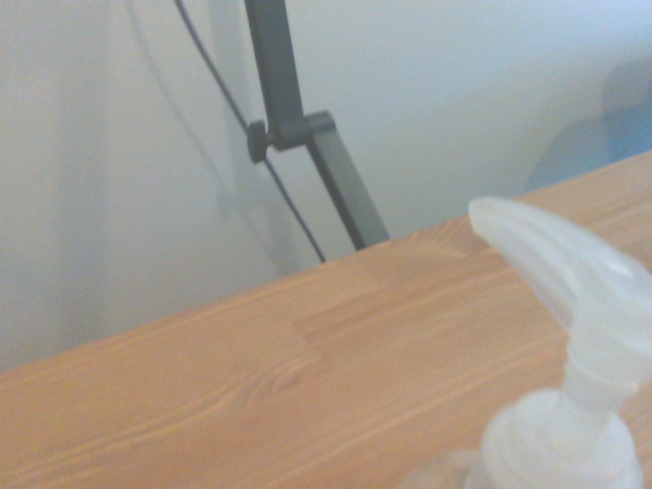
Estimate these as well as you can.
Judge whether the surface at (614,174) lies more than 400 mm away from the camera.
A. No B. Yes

B. Yes

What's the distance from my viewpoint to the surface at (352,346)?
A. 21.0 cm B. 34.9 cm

B. 34.9 cm

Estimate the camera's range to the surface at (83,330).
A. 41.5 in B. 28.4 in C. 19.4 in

B. 28.4 in

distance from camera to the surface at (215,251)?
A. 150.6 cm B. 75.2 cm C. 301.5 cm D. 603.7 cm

B. 75.2 cm

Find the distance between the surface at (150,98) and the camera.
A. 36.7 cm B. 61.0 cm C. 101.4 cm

B. 61.0 cm

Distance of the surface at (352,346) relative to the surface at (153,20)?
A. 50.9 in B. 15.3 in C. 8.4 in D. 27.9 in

B. 15.3 in

